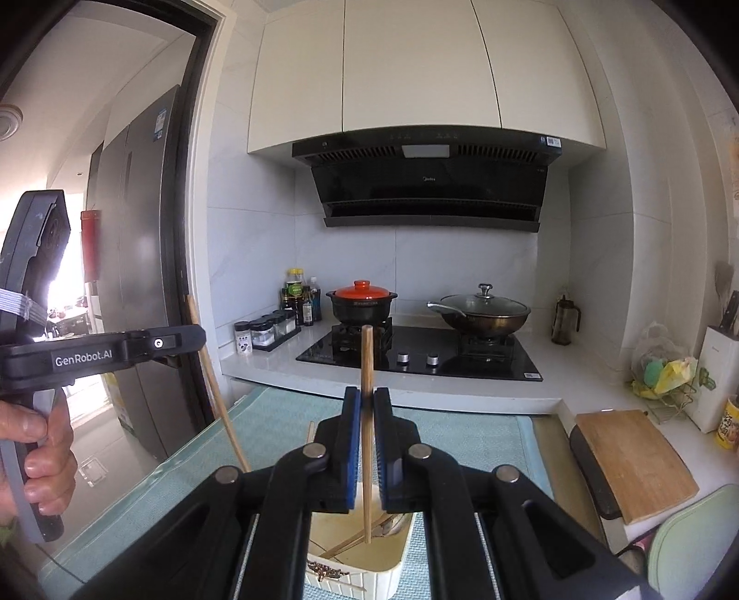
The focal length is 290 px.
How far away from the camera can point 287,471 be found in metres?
0.070

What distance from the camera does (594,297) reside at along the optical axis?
2.508ft

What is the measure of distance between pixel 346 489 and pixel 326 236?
1275 millimetres

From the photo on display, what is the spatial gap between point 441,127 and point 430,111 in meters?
0.063

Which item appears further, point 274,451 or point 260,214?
point 260,214

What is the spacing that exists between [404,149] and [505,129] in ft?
1.119

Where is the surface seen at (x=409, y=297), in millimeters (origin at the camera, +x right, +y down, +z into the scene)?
(195, -96, 1230)

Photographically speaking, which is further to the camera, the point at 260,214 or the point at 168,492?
the point at 260,214

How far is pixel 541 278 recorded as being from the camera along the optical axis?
1040mm

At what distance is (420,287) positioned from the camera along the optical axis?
1.206m

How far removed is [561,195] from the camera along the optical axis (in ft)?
3.025

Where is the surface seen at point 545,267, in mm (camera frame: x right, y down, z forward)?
(772, -221, 1024)

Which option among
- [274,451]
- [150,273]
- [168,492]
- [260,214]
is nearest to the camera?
[168,492]

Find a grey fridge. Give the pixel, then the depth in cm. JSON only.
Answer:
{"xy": [134, 277], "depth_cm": 85.9}

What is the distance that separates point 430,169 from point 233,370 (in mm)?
970

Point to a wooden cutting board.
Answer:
(633, 457)

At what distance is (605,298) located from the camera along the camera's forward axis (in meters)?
0.684

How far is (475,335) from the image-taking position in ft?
2.751

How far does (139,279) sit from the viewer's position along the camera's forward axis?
846mm
